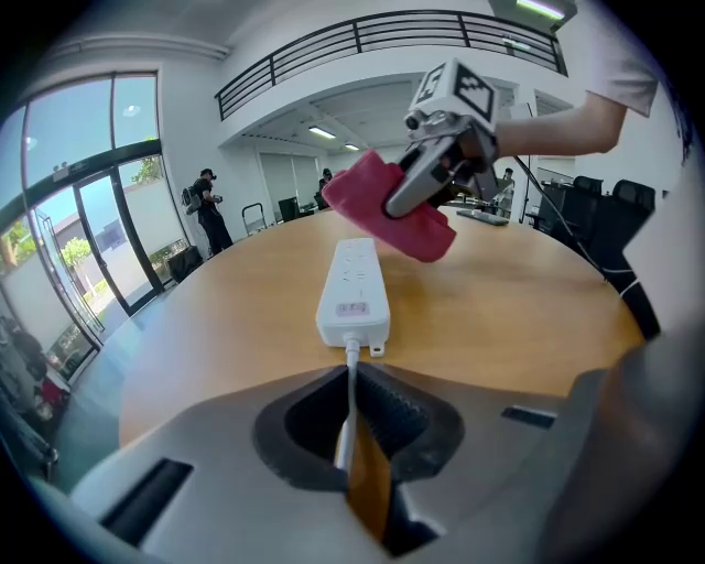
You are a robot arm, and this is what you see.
The cloth at column 379, row 203 and point column 420, row 175 are 5 cm apart.
Of the two, the strip at column 354, row 292 and point column 437, row 366, the one nearest the camera is point column 437, row 366.
Point column 420, row 175 is at a depth of 13 cm.
As for point column 229, row 198 and point column 415, row 158, the farther away is point column 229, row 198.
The cloth at column 379, row 203 sits 15 cm from the camera.
The distance from point column 229, row 198 to the strip at column 354, row 292 is 432 cm.
The distance between the lens and point column 251, row 303 is 19 cm.
The distance between the camera and point column 350, row 258 comes out to 18 cm.
